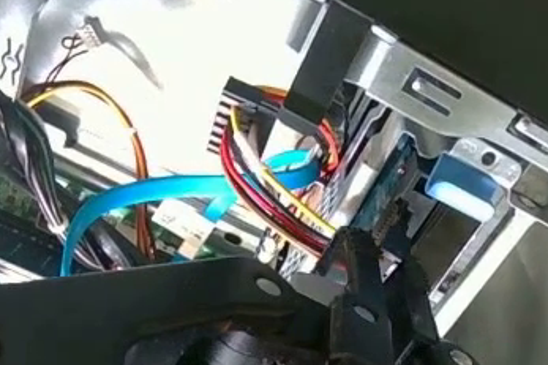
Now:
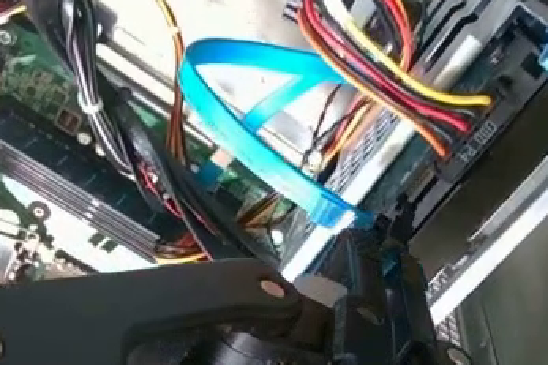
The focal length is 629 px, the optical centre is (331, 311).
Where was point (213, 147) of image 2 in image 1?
[181, 238]
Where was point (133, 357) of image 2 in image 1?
on the gripper
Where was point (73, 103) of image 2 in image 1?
hidden
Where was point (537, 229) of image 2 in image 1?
[500, 270]
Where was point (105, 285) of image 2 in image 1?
on the gripper
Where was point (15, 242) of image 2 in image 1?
hidden
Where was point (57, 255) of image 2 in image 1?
hidden
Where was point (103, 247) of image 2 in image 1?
hidden
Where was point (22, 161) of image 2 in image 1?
[8, 271]
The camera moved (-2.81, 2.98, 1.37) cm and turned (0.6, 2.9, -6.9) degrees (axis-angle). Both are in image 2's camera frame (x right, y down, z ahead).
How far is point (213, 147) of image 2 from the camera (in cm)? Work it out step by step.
Match in image 1: (181, 238)
Lens distortion: small
Corrected for the turn = (181, 238) rotated by (-0.6, -2.9, 6.9) degrees = (157, 224)
Disparity in y = 224 − 147 = 77 px
Pixels from centre = 224 − 311 = -87 px
Depth = (focal length × move down − pixels from centre × move ahead) ÷ disparity = (629 × 2.98 − (-87) × 1.37) ÷ 77 = (1874.42 − (-119.19)) ÷ 77 = 1993.61 ÷ 77 = 25.9 cm
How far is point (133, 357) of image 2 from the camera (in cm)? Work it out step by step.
Match in image 1: it moves with the camera, so can't triangulate
Depth by eye ≈ 8.6 cm
